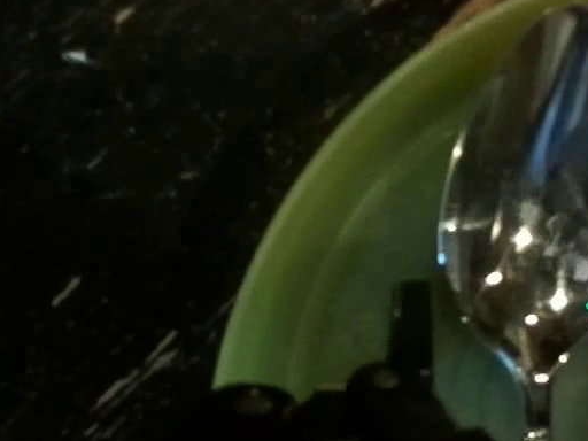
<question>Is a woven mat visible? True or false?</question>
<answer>False</answer>
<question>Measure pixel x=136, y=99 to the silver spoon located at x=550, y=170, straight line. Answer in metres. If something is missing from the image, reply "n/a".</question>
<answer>Roughly 0.078 meters</answer>
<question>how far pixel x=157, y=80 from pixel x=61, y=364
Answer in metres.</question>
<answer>Roughly 0.057 meters</answer>
